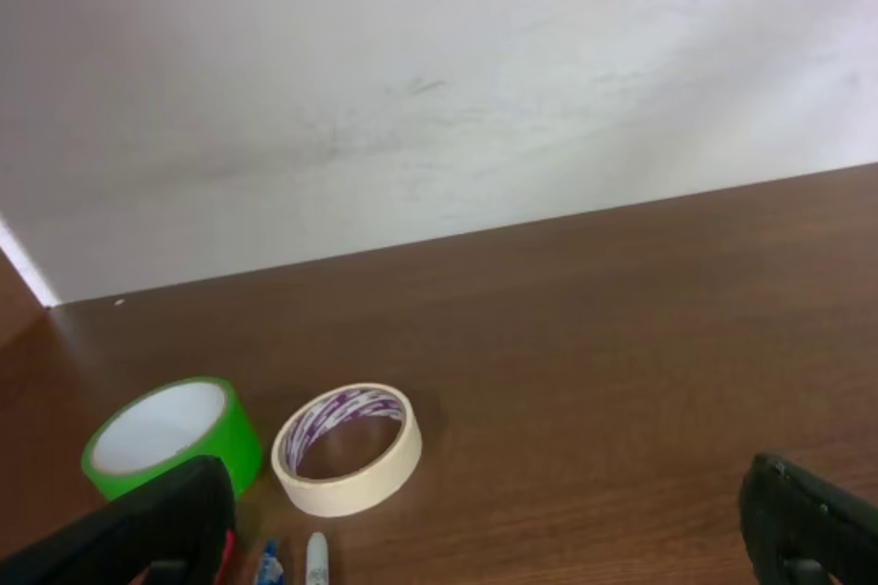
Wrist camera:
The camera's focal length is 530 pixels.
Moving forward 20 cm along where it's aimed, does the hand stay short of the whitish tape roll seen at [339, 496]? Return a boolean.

false

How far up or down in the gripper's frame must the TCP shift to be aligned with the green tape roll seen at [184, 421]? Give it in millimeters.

165 mm down

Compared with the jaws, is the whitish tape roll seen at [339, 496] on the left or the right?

left

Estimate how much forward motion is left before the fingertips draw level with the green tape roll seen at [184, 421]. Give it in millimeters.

213 mm

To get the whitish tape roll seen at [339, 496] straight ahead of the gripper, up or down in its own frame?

down

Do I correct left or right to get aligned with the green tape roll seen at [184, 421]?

left

